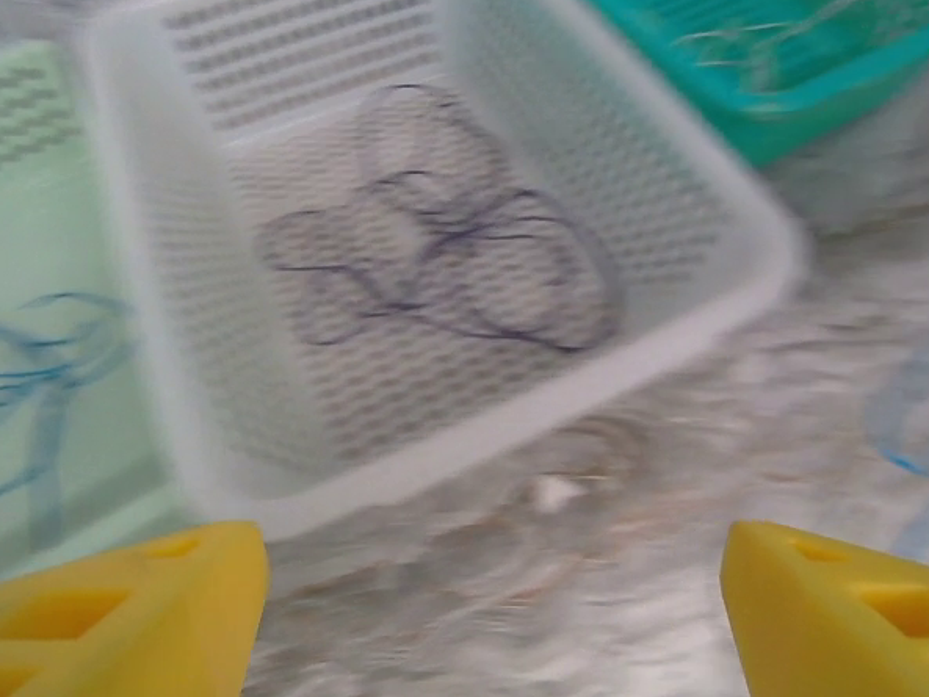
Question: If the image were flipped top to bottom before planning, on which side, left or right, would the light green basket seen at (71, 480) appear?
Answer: left

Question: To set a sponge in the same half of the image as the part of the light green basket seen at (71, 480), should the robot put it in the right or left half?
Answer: left

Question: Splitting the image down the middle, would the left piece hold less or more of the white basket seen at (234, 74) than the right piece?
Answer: more

